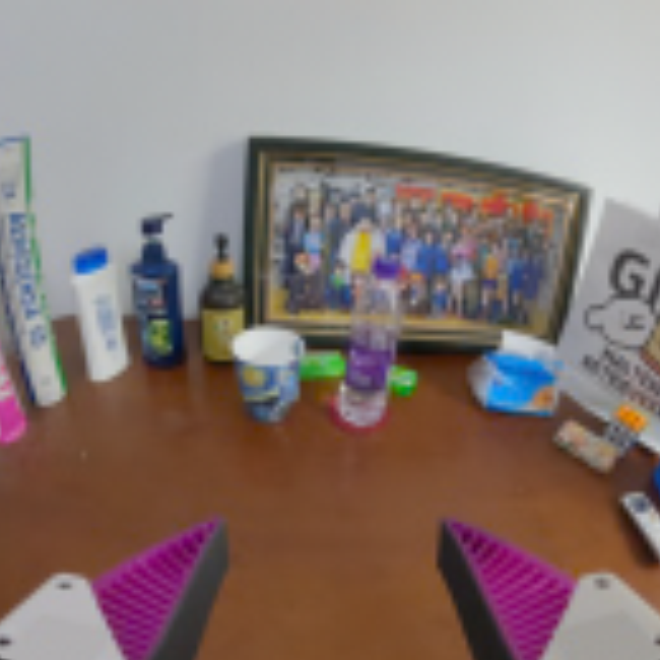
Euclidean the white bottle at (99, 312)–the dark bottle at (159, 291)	97 millimetres
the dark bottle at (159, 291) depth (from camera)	605 millimetres
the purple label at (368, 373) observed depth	548 millimetres
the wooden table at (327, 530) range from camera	445 millimetres
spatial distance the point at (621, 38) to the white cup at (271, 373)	939 millimetres
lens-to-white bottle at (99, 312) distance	580 millimetres
